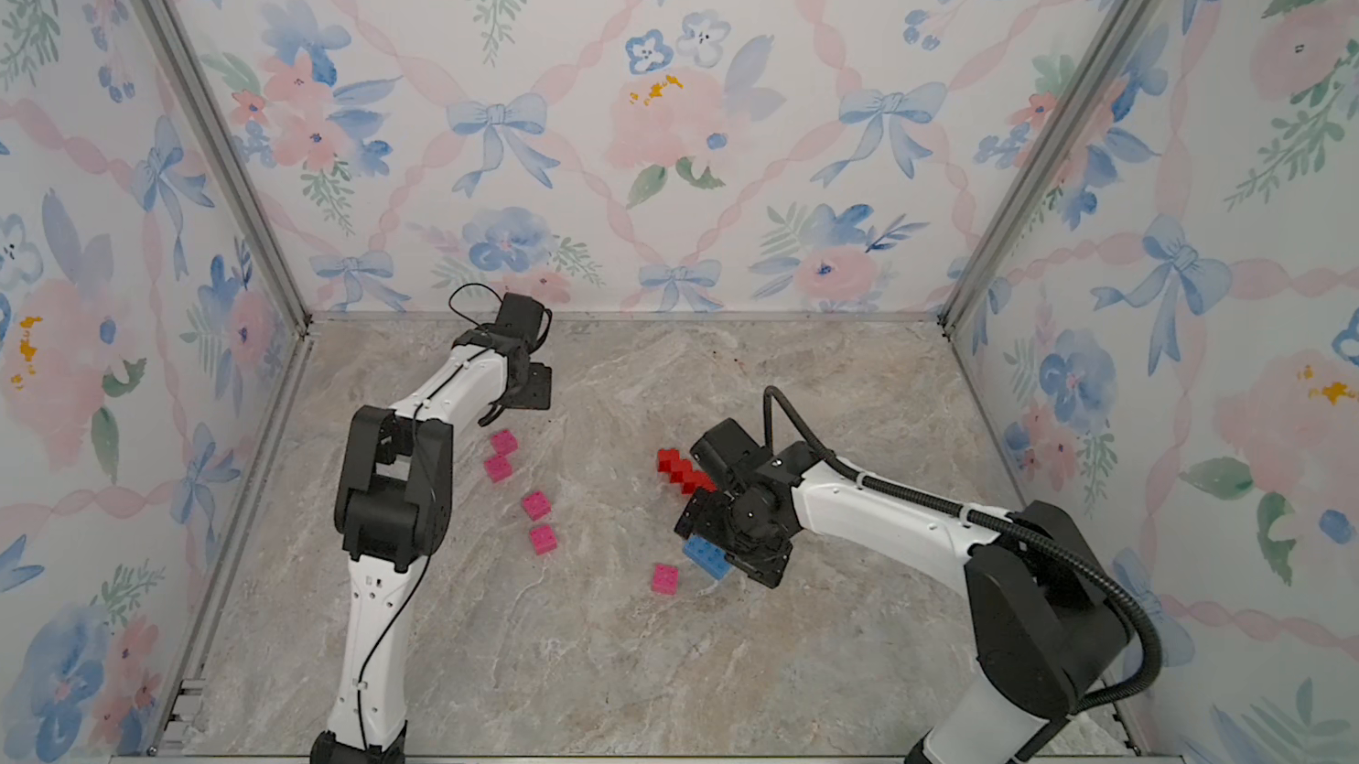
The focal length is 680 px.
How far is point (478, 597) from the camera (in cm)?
91.0
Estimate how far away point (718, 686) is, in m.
0.841
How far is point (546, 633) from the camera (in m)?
0.881
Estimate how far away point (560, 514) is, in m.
0.989
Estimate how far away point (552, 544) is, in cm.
95.1
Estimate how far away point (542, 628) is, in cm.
88.4
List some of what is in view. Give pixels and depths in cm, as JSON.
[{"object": "aluminium corner post", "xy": [286, 285], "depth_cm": 118.3}]
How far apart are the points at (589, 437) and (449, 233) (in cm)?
41.0
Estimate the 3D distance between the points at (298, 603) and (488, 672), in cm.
27.3
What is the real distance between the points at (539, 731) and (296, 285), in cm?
84.5
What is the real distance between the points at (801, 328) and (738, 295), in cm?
12.7
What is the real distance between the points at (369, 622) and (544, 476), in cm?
43.2
